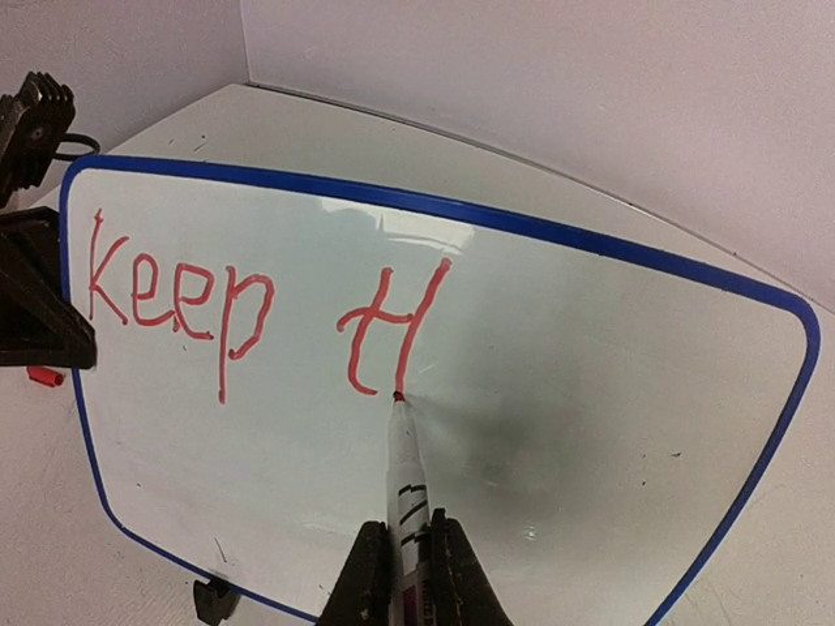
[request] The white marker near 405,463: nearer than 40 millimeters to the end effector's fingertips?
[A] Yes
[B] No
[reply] [A] Yes
